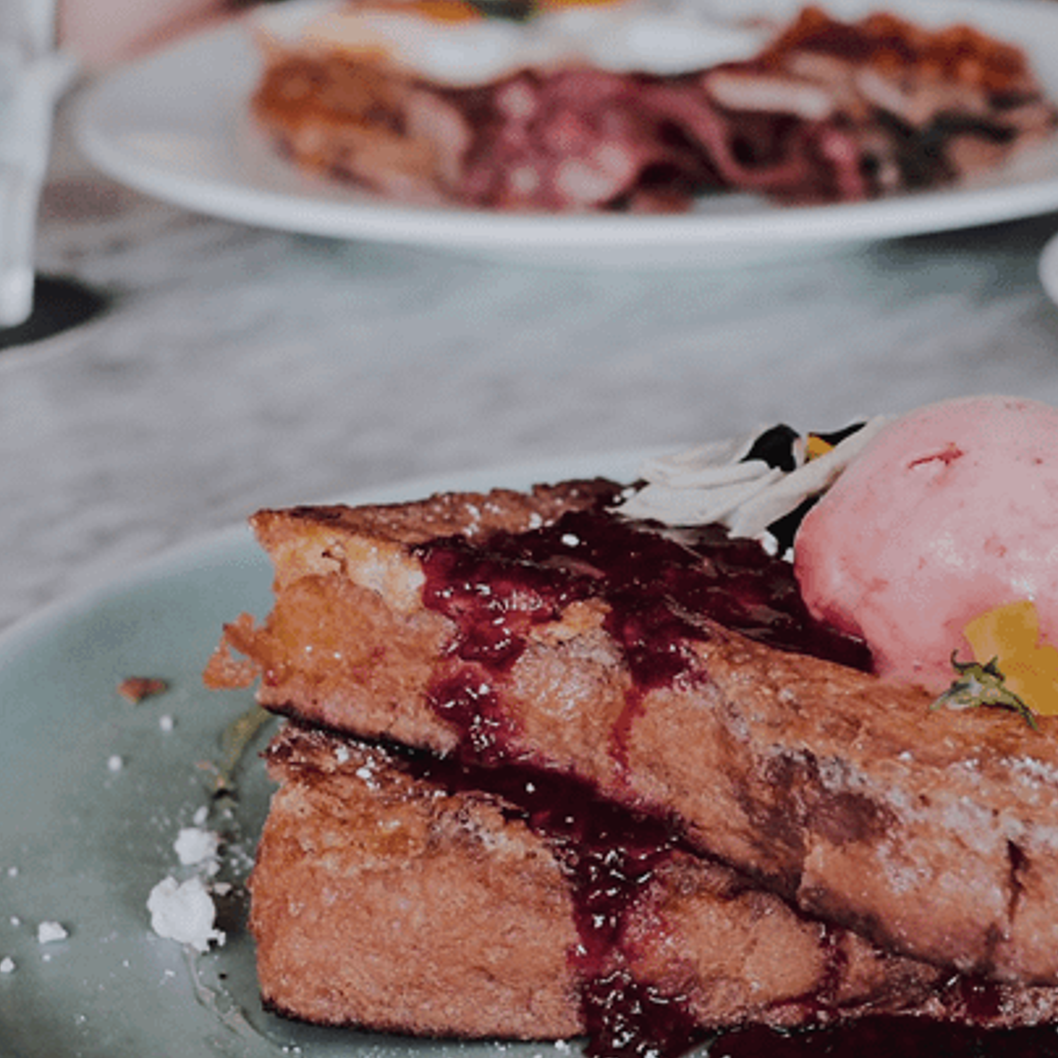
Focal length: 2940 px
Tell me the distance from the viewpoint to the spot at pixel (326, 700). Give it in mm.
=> 446 millimeters
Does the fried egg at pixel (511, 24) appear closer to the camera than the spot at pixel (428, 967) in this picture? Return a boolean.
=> false
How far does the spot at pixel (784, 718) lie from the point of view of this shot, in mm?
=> 409 millimeters
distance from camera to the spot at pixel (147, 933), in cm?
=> 41.3 centimeters
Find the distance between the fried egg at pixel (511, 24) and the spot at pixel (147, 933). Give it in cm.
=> 41.2 centimeters
